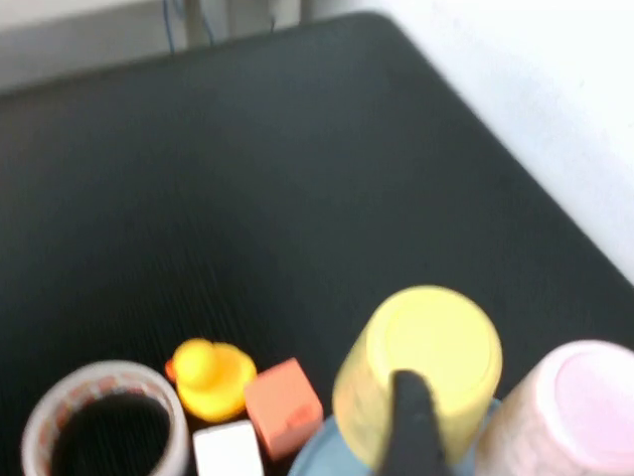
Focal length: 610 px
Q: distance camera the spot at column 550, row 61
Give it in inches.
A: Estimated at 20.9 inches.
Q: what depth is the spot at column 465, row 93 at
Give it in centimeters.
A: Roughly 63.9 centimeters.
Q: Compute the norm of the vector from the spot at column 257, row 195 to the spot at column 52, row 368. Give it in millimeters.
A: Roughly 215 millimeters in a straight line.
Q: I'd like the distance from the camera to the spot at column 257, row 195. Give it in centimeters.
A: I'd say 53.7 centimeters.
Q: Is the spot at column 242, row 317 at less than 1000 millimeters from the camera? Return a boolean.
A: True
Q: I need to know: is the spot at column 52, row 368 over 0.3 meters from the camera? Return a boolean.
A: True
